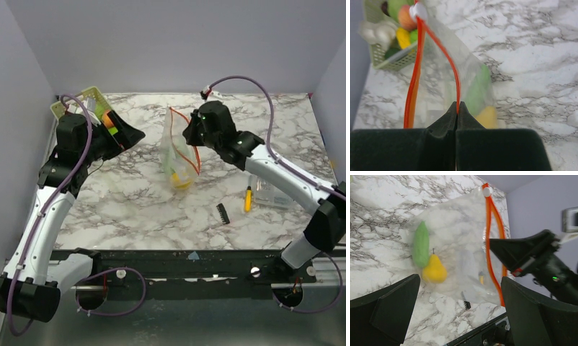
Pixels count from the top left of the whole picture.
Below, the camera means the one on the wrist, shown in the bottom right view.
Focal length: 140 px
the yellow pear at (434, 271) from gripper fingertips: 263 mm
